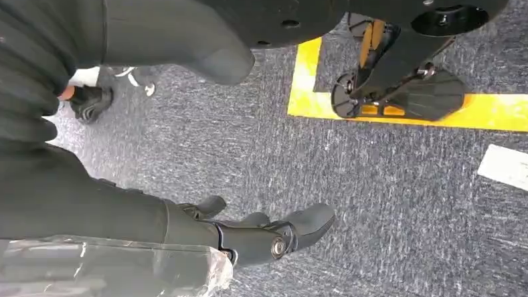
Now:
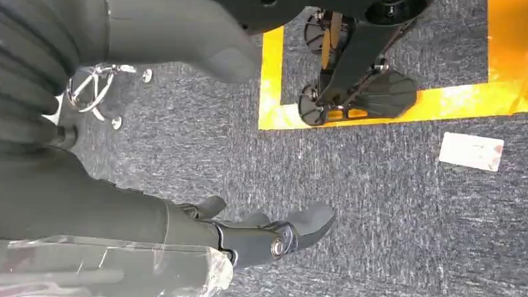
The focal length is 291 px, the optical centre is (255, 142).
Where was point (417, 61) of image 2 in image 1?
[471, 61]
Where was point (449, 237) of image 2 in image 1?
[473, 256]
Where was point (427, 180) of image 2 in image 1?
[459, 192]
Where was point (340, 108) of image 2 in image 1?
[375, 104]
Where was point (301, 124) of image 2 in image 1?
[332, 114]
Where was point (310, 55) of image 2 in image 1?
[351, 42]
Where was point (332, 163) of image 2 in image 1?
[359, 159]
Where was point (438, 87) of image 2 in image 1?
[491, 93]
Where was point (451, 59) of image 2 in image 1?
[513, 62]
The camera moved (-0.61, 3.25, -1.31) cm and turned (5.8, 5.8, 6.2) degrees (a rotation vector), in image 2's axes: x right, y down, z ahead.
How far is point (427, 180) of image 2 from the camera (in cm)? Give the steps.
In image 1: (459, 192)
Lens distortion: small
With the camera's turn undone = (459, 192) rotated by (-5.8, -5.8, -6.2) degrees = (426, 199)
Parallax in y = 199 − 180 = 19 px
Pixels from centre = 199 − 142 = 57 px
Depth = (focal length × move down − pixels from centre × move ahead) / parallax = (291 × 3.25 − 57 × (-1.31)) / 19 = (945.75 − (-74.67)) / 19 = 1020.42 / 19 = 53.7 cm
